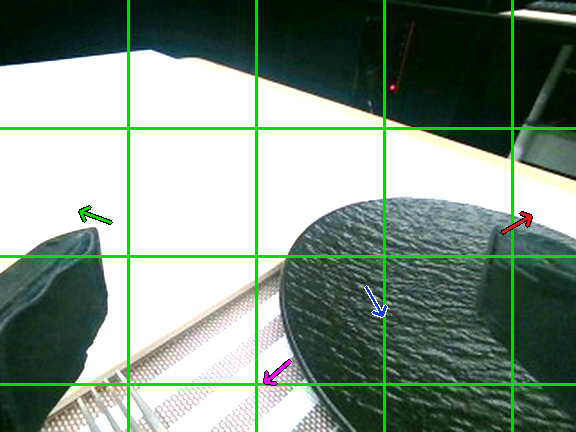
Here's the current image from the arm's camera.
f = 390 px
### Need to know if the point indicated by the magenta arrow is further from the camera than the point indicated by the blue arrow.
No.

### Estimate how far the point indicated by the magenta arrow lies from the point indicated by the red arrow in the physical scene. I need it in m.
0.263 m.

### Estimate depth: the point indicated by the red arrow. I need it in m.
0.326 m.

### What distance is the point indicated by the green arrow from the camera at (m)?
0.261 m.

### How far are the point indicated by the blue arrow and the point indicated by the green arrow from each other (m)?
0.208 m.

